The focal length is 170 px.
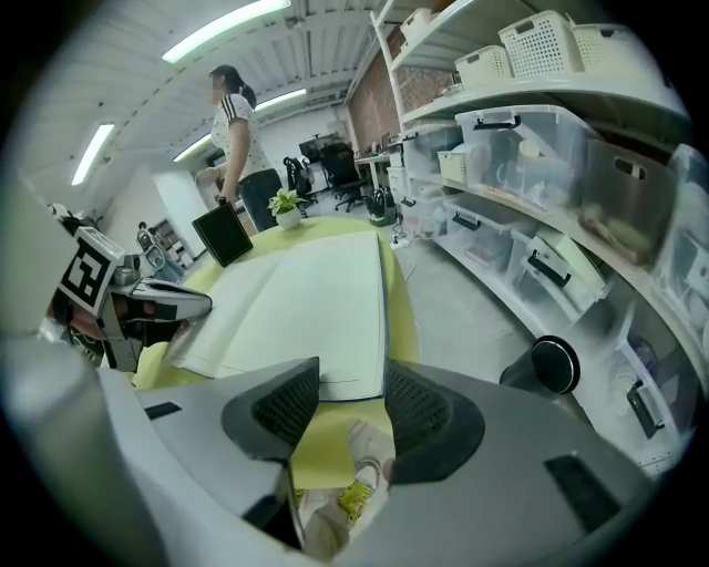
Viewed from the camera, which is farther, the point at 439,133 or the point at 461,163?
the point at 439,133

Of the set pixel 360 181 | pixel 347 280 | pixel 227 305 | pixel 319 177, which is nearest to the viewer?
pixel 347 280

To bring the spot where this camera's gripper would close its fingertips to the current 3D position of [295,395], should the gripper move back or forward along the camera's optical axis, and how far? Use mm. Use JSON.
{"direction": "back", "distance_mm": 31}

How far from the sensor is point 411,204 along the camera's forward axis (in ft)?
3.50

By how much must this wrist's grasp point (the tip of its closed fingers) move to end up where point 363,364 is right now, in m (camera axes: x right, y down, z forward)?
(0.013, 0.003, -0.003)

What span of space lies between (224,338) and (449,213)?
108.2 centimetres

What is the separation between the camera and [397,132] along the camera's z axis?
2.11m

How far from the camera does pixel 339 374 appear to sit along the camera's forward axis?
101 millimetres

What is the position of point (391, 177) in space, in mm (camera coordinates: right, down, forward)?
(451, -1237, 1817)

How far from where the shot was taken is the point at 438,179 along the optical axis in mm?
863

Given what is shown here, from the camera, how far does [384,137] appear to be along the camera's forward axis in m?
2.09

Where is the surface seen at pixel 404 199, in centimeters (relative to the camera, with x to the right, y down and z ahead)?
(38.1, -60.4, 116.2)

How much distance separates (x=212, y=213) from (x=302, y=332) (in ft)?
1.10

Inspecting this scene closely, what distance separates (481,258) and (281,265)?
985 millimetres

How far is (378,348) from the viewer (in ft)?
0.36

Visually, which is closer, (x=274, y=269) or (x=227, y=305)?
(x=227, y=305)

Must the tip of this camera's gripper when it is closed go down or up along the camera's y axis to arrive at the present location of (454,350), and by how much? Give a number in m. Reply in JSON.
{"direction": "down", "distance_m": 0.284}

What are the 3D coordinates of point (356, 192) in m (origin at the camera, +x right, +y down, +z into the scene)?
(0.037, -1.622, 2.879)

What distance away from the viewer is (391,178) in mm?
1825

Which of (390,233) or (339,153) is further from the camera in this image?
(339,153)

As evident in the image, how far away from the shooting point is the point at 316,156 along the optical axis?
172.14 inches

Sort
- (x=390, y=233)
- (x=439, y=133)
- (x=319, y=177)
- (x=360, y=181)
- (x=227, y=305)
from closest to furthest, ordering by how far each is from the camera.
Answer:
1. (x=227, y=305)
2. (x=439, y=133)
3. (x=390, y=233)
4. (x=360, y=181)
5. (x=319, y=177)

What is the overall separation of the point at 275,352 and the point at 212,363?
0.248 feet

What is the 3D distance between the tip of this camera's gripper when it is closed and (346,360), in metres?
0.003

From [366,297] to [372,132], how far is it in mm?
4296

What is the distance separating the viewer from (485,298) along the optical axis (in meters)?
0.85

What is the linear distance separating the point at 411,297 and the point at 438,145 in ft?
3.01
